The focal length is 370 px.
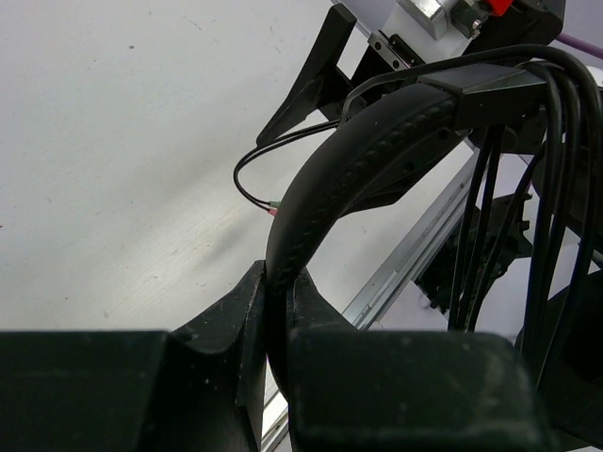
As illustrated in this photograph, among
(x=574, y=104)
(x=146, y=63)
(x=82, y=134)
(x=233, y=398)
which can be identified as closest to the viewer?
(x=233, y=398)

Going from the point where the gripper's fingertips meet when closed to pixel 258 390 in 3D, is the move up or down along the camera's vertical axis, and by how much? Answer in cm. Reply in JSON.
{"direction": "down", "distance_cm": 2.5}

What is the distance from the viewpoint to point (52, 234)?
0.416 m

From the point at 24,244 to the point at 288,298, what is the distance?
0.422 m

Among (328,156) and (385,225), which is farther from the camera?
(385,225)

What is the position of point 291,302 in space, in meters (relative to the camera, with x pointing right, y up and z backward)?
(-0.001, -0.019, -0.098)

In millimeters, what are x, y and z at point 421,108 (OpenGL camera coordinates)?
(33, 31, -96)

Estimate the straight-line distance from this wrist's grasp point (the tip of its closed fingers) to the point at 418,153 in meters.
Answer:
0.169

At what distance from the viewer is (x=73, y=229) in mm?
426

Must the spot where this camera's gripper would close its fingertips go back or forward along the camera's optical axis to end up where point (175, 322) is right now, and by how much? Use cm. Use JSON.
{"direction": "forward", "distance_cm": 28.4}

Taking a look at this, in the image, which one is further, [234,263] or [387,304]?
[387,304]

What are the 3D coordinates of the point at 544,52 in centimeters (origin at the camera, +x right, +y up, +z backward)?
(7.1, 5.1, -10.5)

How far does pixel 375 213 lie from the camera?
582 millimetres

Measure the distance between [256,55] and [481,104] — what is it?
0.572m

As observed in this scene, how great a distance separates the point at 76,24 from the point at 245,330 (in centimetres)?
60.0

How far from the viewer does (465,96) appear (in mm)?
95

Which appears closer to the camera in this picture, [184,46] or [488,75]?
[488,75]

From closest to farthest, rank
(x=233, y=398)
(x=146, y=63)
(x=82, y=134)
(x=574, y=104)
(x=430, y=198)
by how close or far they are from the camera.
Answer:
(x=233, y=398)
(x=574, y=104)
(x=82, y=134)
(x=146, y=63)
(x=430, y=198)

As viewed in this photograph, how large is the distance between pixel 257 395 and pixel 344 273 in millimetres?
446

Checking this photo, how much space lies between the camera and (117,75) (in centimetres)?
50.4

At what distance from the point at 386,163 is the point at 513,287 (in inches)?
25.69

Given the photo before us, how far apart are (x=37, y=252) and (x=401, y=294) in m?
0.473

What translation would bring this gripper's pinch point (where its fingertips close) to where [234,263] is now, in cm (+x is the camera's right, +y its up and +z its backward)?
(-7.3, -2.7, -33.0)

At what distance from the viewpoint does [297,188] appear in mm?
111

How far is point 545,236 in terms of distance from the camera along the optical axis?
11.0cm

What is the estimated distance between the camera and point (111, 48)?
51.3 centimetres

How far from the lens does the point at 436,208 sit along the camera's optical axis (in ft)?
2.070
